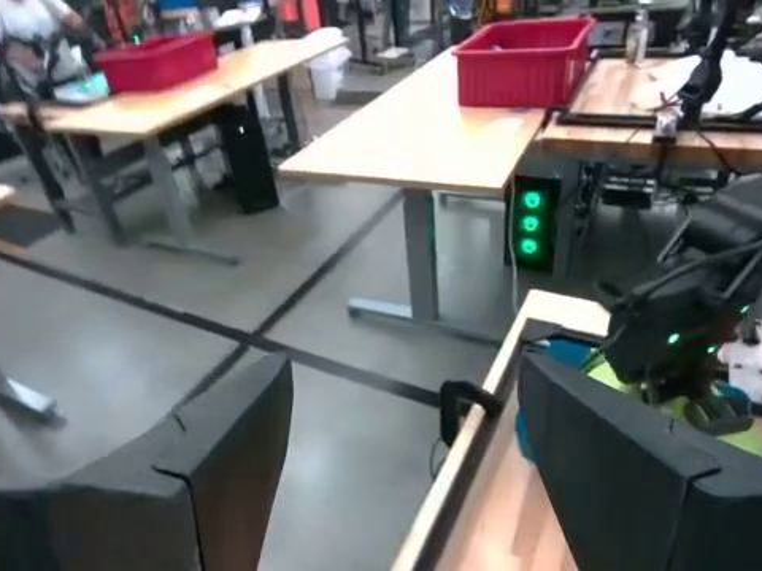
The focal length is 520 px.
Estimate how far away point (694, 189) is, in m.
2.578
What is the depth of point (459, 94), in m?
2.039
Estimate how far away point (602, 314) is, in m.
0.901
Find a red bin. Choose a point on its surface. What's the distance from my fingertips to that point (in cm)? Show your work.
Where the fingertips would meet: at (412, 379), depth ≈ 11.0 cm
Red bin: at (148, 65), depth ≈ 281.7 cm
Ahead = object depth − fingertip depth = 281.7 − 11.0 = 270.7 cm
Right of the fingertips ≈ -120.8 cm
Down from the fingertips ≈ -125.7 cm
Distance = √(ahead² + right² + down²) = √(270.7² + (-120.8)² + (-125.7)²) = 322.0 cm
